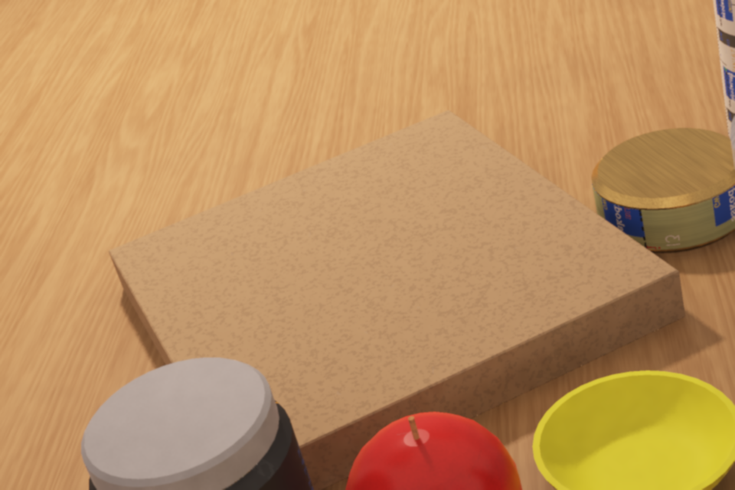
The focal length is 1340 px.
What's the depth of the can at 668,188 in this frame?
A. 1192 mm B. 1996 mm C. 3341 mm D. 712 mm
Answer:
D.
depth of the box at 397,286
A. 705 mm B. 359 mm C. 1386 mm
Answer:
A.
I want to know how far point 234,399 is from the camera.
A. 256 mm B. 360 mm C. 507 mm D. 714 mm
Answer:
C.
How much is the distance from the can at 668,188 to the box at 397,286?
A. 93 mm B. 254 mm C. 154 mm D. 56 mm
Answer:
C.
